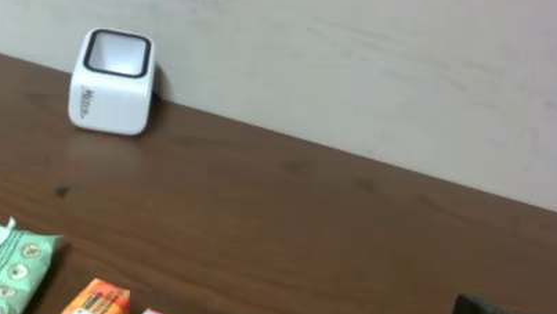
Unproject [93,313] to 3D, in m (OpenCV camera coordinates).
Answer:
(-0.096, 0.081, 0.219)

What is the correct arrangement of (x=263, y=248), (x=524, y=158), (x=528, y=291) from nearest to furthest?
(x=263, y=248) < (x=528, y=291) < (x=524, y=158)

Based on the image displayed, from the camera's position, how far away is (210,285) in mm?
336

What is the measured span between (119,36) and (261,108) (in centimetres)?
20.6

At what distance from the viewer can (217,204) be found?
1.429 feet

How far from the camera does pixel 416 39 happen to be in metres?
0.566

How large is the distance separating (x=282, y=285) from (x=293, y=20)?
0.339 m

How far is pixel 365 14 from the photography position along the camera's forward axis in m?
0.557

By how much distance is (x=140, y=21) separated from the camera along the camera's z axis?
578 mm

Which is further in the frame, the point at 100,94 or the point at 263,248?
the point at 100,94

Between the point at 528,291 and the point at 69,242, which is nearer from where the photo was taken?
the point at 69,242

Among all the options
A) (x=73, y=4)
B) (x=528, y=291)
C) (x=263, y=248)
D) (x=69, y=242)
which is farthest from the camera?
(x=73, y=4)

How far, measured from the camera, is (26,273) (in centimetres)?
26.7

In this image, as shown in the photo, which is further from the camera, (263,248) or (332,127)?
(332,127)

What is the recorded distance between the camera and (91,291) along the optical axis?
232 mm

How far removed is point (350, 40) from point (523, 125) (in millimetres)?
238

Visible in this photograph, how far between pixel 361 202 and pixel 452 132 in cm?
17.9

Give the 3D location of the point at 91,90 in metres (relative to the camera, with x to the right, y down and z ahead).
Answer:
(-0.202, -0.072, 0.466)

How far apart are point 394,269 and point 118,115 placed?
1.067 feet

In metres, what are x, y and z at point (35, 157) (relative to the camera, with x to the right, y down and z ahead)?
(-0.240, -0.001, 0.414)

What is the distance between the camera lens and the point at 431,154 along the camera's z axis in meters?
0.624

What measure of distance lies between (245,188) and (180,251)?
131 mm

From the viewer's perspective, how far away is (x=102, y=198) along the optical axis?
38.9 cm
